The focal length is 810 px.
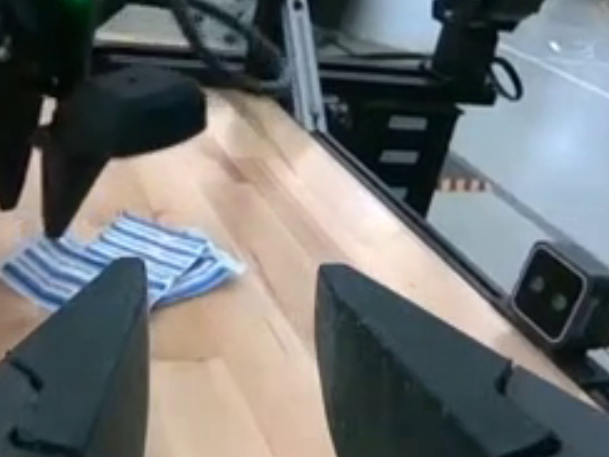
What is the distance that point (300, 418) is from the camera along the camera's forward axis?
383 millimetres

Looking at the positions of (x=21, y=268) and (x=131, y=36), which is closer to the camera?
(x=21, y=268)

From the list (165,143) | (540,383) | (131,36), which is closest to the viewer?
(540,383)

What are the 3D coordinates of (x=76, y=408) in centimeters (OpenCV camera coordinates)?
(-1.9, 1.5, 6.6)

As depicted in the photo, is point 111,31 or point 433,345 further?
point 111,31

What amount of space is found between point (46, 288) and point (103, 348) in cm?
36.6

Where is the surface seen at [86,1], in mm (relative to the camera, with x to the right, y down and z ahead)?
(-86, -90, 305)

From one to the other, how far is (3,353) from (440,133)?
58.9 cm

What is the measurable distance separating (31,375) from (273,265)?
42.8cm

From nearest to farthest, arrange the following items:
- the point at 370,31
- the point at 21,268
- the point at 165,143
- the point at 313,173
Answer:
the point at 165,143, the point at 21,268, the point at 313,173, the point at 370,31

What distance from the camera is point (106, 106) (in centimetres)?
32.3

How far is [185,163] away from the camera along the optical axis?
0.601 metres

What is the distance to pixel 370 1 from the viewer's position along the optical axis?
3.507 m

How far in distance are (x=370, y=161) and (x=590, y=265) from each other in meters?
0.403

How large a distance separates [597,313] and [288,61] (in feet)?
1.316

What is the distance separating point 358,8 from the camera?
3.571 meters

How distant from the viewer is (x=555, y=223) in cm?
238.2

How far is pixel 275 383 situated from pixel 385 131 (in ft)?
1.563

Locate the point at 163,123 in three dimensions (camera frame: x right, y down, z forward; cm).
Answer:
(-5.9, -4.3, 32.8)

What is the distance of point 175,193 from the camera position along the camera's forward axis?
55.7cm

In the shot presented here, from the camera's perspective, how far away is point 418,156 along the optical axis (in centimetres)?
86.4

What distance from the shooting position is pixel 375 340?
0.286ft
